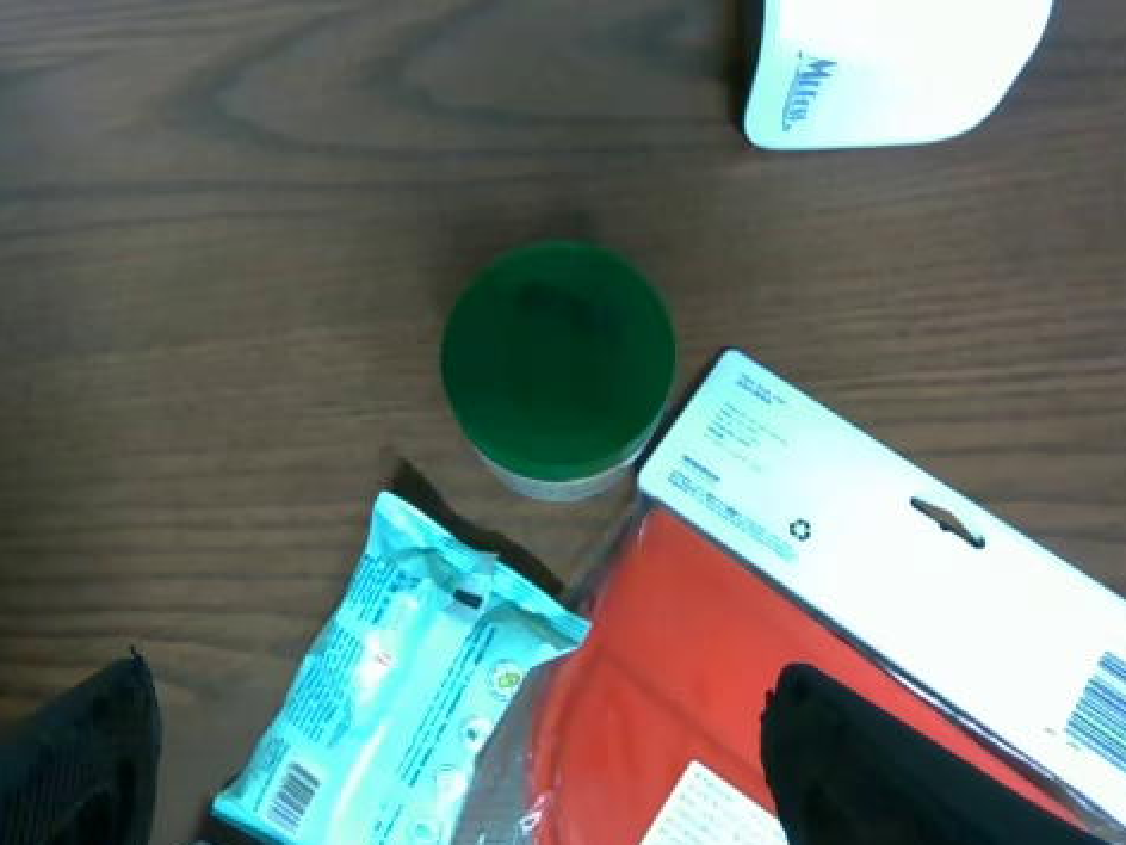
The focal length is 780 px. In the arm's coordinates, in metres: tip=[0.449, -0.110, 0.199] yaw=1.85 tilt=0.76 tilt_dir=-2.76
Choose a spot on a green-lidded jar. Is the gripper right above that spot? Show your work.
Green-lidded jar: pixel (557, 361)
Spot straight below the gripper: (504, 682)
Gap right in the image ≈ 0.018 m
Gap up in the image ≈ 0.085 m
Image right, in the arm's axes = (cos(yaw), sin(yaw)) = (cos(1.85), sin(1.85)) = (-0.276, 0.961)
Image up, in the arm's axes = (-sin(yaw), cos(yaw)) = (-0.961, -0.276)
Move = gap right · image right + gap up · image up = 0.018 · (-0.276, 0.961) + 0.085 · (-0.961, -0.276) = (-0.087, -0.006) m
Target = tip + move = (0.449, -0.110) + (-0.087, -0.006) = (0.362, -0.116) m
Length of the move = √((-0.087)² + (-0.006)²) = 0.087 m
Lined up (within 0.02 m)? 0.087 ≥ 0.02, so no
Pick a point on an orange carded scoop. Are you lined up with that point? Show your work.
Orange carded scoop: pixel (888, 586)
Spot straight below the gripper: (504, 682)
Gap right in the image ≈ 0.130 m
Gap up in the image ≈ 0.031 m
Image right, in the arm's axes = (cos(yaw), sin(yaw)) = (cos(1.85), sin(1.85)) = (-0.276, 0.961)
Image up, in the arm's axes = (-sin(yaw), cos(yaw)) = (-0.961, -0.276)
Move = gap right · image right + gap up · image up = 0.130 · (-0.276, 0.961) + 0.031 · (-0.961, -0.276) = (-0.066, 0.116) m
Target = tip + move = (0.449, -0.110) + (-0.066, 0.116) = (0.383, 0.006) m
Length of the move = √((-0.066)² + 0.116²) = 0.133 m
Lined up (within 0.02 m)? 0.133 ≥ 0.02, so no
